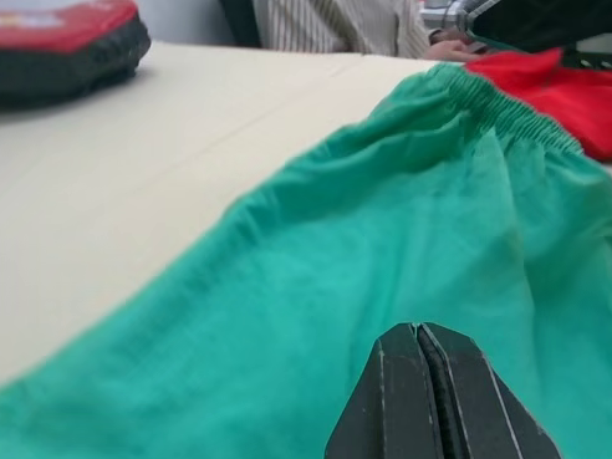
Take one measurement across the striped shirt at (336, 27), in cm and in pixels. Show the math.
Actual span ≈ 30.7 cm
Edge pixels: (259, 27), (424, 27)
Span in pixels = 424 − 259 = 165 px
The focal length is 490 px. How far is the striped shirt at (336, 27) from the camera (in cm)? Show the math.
Depth = focal length × actual span / span in pixels = 490 × 30.7 / 165 = 91.2 cm
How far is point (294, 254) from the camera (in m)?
0.23
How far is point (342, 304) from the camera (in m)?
0.20
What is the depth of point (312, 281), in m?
0.21
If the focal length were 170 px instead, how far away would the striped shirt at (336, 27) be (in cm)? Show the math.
Depth = focal length × actual span / span in pixels = 170 × 30.7 / 165 = 31.6 cm
